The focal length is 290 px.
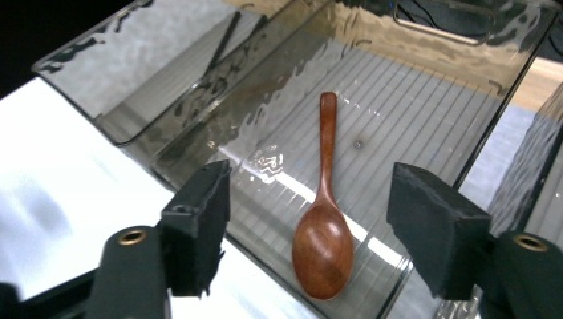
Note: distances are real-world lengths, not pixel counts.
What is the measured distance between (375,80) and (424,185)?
0.229 m

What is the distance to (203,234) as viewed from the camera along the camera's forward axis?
71 mm

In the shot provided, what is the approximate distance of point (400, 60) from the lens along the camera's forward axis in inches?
11.67

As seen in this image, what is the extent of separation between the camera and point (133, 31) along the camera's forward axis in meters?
0.307

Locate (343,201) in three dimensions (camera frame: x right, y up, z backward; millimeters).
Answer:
(49, -33, -226)

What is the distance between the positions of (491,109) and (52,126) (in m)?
0.454

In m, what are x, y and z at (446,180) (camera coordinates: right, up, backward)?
(0.128, -0.016, -0.222)

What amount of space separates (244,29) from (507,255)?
0.371 meters

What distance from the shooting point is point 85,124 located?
0.324 m

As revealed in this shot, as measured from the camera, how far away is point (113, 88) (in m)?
0.319

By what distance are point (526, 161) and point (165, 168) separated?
230 millimetres

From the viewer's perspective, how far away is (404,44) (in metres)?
0.290

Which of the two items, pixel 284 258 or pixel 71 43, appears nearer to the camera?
pixel 284 258

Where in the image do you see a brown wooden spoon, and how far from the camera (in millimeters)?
(323, 239), 190 millimeters

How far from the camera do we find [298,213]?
227 millimetres

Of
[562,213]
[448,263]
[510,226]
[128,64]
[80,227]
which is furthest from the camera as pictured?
[128,64]

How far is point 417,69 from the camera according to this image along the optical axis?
28.6cm

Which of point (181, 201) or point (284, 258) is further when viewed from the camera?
point (284, 258)
